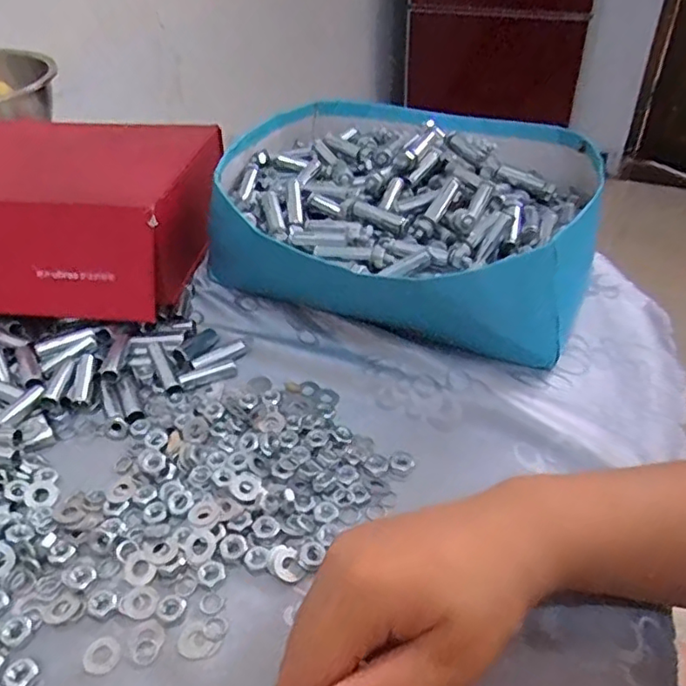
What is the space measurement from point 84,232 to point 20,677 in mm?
271

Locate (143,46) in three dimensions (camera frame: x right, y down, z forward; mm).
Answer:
(-368, -546, 1118)

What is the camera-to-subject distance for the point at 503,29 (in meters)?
1.804

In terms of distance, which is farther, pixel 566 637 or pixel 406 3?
pixel 406 3

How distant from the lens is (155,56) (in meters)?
1.130

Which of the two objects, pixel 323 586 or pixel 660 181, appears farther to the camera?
pixel 660 181

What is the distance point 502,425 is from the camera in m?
0.370

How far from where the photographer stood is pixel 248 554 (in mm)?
306

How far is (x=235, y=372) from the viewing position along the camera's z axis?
0.416m

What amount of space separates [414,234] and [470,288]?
7.9cm

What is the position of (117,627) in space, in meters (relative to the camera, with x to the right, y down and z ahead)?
(-0.105, 0.133, 0.283)

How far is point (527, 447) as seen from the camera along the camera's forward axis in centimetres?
36.1

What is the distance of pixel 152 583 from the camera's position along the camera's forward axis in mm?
297

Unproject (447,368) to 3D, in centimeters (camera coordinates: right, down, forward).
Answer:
(6.9, 1.7, 40.0)

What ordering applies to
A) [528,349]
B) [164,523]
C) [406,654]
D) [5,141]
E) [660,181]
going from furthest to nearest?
[660,181]
[5,141]
[528,349]
[164,523]
[406,654]

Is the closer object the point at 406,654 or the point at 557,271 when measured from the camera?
the point at 406,654

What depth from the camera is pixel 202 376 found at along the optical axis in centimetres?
41.1

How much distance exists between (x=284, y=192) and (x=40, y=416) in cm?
23.3

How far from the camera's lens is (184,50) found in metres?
1.171

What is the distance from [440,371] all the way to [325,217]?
0.487 ft

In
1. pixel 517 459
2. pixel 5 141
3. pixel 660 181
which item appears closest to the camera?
pixel 517 459

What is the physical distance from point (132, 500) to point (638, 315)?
1.261ft

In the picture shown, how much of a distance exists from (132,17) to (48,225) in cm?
86.1
